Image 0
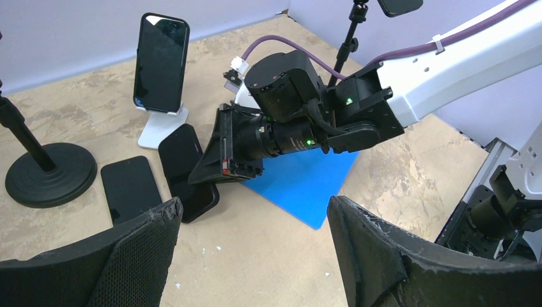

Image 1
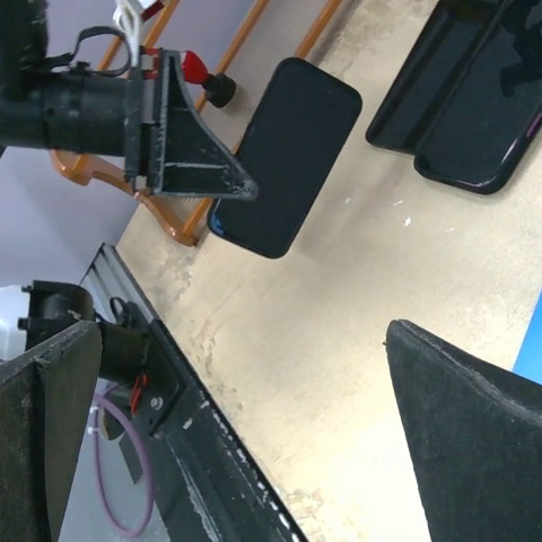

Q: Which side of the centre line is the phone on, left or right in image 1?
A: right
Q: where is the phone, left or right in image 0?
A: left
